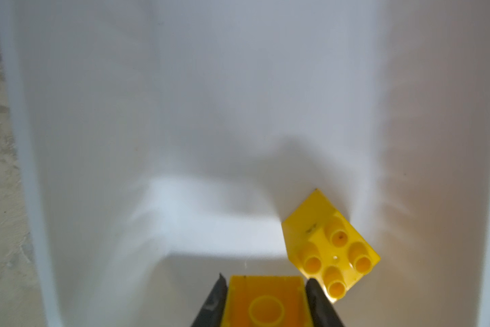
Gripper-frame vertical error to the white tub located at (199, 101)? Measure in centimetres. Go 5.6 cm up.
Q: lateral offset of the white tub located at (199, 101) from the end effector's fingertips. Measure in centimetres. Approximately 4.0 cm left.
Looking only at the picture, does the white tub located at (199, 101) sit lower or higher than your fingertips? In the picture, the white tub located at (199, 101) appears higher than the fingertips.
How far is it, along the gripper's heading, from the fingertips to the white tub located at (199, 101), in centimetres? 6.9 cm forward.
